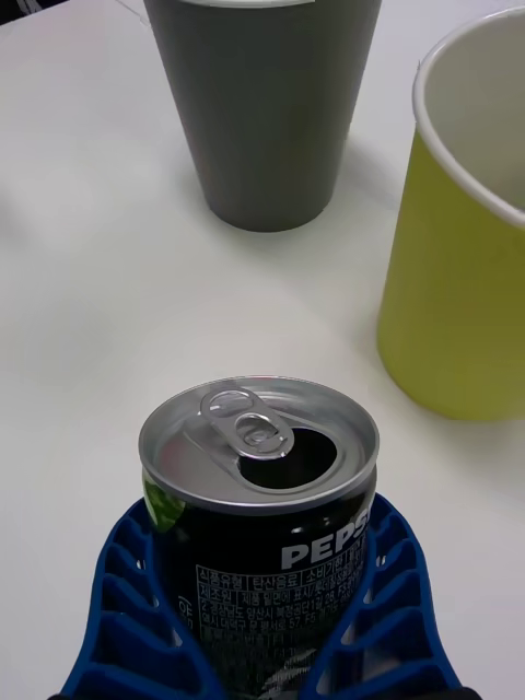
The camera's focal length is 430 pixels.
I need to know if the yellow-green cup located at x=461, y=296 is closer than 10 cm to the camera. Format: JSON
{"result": false}

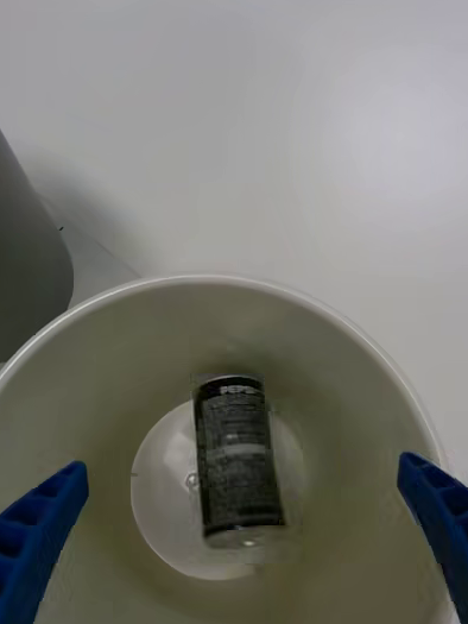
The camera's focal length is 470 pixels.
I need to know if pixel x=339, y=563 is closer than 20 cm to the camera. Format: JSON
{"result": false}

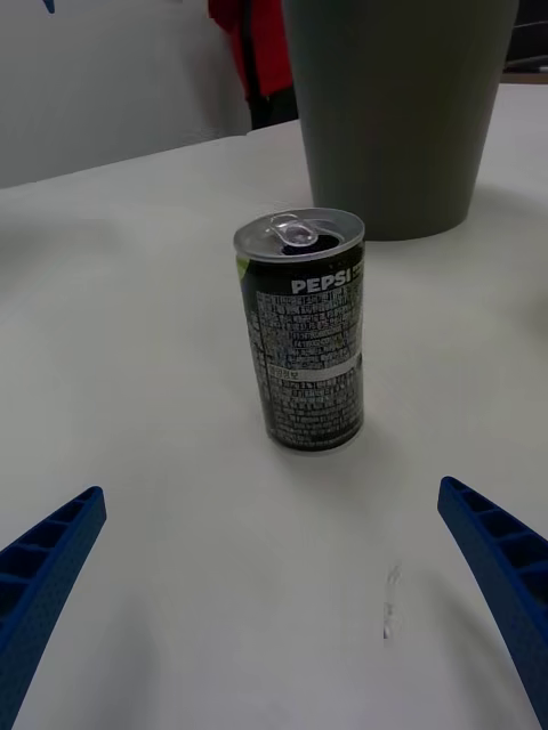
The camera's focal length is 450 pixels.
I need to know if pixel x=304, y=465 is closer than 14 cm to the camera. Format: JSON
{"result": false}

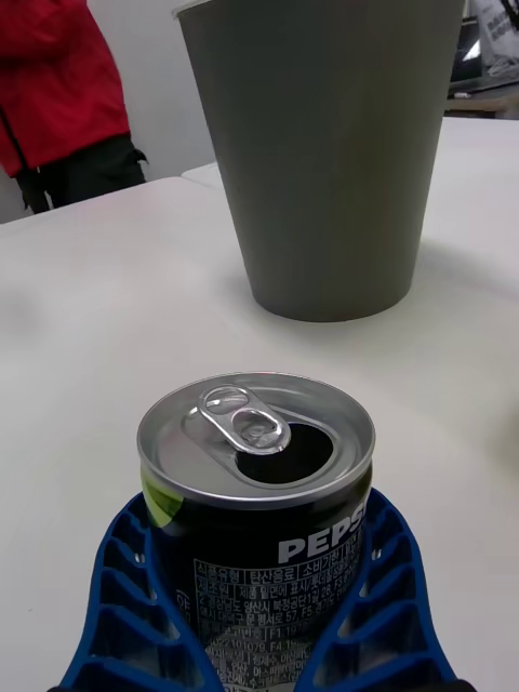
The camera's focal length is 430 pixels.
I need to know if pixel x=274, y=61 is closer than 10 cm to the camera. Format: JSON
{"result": false}

